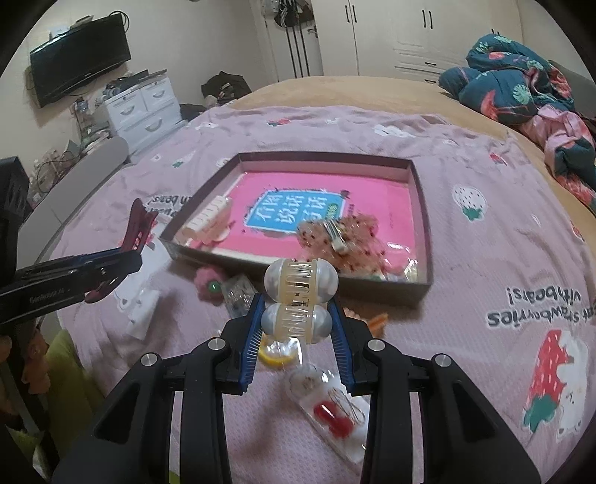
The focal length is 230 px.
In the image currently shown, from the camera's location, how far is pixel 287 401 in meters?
0.151

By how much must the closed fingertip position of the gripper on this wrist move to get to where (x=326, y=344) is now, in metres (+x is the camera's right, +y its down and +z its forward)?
(0.025, 0.050, 0.055)

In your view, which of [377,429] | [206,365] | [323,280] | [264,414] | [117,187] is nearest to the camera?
[377,429]

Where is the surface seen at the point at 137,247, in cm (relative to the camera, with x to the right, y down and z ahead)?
(-14.1, 0.2, 16.8)

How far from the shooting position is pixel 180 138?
24.32 inches

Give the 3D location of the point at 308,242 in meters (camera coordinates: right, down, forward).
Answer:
(0.013, -0.002, 0.240)

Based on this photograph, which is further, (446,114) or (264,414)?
(446,114)

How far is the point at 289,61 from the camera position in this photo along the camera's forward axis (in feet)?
8.009

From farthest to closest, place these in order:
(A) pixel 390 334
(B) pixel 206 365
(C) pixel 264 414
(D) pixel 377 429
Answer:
(A) pixel 390 334, (C) pixel 264 414, (B) pixel 206 365, (D) pixel 377 429

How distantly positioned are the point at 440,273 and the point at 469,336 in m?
0.076

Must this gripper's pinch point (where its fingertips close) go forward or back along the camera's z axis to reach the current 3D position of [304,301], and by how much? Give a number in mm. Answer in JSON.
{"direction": "back", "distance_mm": 23}

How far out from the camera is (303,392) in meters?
0.155

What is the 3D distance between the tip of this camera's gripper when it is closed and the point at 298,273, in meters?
0.029

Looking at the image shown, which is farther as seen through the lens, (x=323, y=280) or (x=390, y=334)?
(x=390, y=334)

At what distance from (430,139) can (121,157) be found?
146.0cm

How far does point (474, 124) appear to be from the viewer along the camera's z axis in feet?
1.701

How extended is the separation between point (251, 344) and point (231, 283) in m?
0.146

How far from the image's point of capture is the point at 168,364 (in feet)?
0.212

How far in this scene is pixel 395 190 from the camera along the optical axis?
1.021ft

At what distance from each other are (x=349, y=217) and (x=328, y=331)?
164 mm

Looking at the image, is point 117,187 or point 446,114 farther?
point 446,114

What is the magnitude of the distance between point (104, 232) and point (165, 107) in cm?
135.8

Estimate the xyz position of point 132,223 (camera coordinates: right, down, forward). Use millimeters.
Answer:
(-148, -19, 169)

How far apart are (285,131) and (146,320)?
18.54 inches

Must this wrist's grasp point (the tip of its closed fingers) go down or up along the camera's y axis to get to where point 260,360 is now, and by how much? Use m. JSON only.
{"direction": "down", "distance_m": 0.064}

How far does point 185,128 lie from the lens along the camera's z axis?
0.693 m

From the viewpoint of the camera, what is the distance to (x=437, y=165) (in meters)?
0.325
